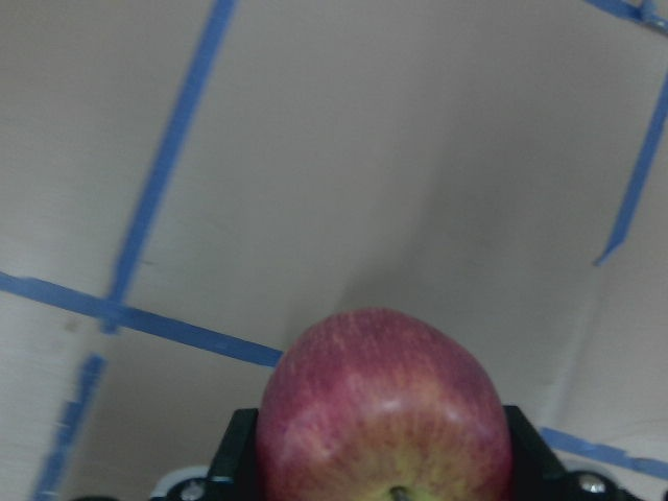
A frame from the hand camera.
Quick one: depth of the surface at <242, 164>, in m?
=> About 0.239 meters from the camera.
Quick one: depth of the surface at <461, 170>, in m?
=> Roughly 0.257 meters.
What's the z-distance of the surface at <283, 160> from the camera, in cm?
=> The depth is 24.2 centimeters.
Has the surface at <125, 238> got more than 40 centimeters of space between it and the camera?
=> No.
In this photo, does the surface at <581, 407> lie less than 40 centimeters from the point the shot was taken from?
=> Yes.
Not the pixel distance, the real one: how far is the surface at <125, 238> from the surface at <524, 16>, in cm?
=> ~23.6 centimeters
